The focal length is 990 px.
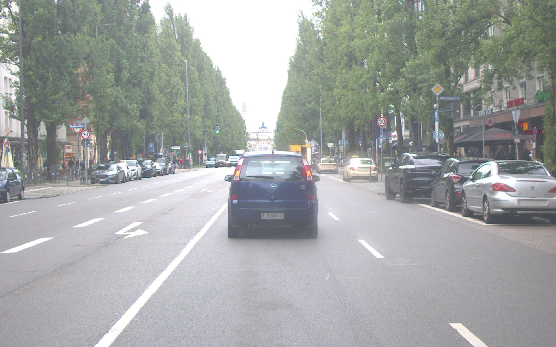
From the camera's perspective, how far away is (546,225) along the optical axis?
21843mm

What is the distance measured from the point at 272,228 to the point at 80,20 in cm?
5655

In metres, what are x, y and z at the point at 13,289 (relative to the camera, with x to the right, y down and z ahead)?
(-3.01, 1.37, 11.39)

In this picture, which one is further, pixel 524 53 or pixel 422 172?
pixel 524 53

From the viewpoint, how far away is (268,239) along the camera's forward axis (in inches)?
702

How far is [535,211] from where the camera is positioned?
70.0 ft

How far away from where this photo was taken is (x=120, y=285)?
11.6m

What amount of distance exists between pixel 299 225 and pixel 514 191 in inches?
234

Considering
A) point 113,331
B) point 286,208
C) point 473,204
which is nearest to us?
point 113,331

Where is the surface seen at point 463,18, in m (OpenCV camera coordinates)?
(6.76, -5.42, 35.83)

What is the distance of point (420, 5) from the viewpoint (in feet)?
197

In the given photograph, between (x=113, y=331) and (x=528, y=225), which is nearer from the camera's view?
(x=113, y=331)

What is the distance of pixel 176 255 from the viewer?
590 inches

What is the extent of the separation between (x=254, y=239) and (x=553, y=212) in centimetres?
744

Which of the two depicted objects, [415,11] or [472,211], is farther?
[415,11]

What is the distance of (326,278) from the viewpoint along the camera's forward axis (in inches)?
490

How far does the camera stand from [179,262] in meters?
14.2

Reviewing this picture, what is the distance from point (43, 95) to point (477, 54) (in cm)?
3814

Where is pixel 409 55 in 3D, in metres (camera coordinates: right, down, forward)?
(8.39, -7.17, 62.43)

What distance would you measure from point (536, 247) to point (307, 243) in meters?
3.88

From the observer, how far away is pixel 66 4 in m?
73.0

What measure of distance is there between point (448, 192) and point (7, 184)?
63.3 ft

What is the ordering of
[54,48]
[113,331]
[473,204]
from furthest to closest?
[54,48] > [473,204] > [113,331]
